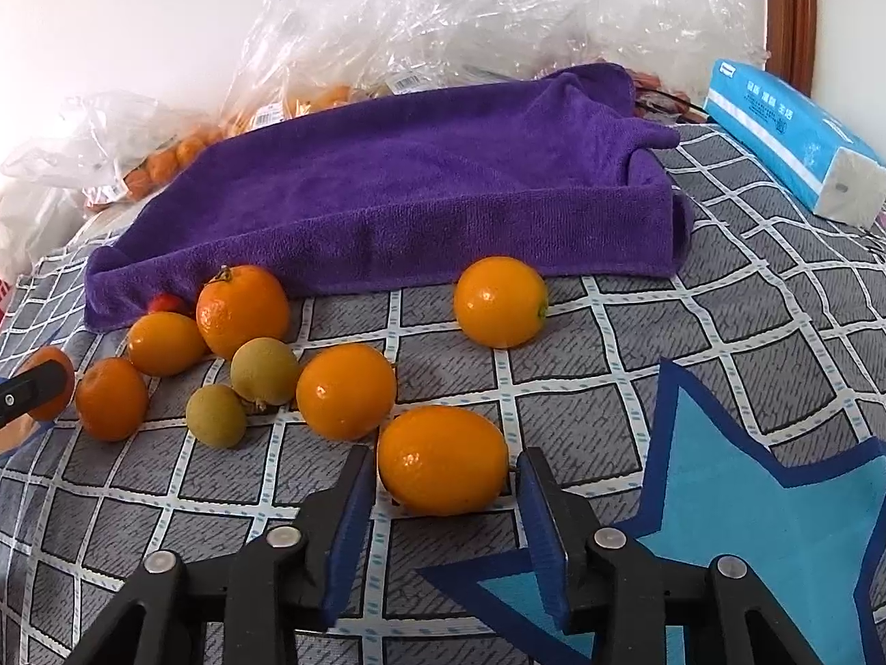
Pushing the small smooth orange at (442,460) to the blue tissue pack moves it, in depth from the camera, farther
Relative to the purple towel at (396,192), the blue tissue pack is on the right in the image.
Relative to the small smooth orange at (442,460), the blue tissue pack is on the right in the image.
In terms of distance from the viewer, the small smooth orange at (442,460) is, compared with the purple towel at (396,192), closer.
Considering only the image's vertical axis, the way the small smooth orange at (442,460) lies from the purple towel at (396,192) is down.
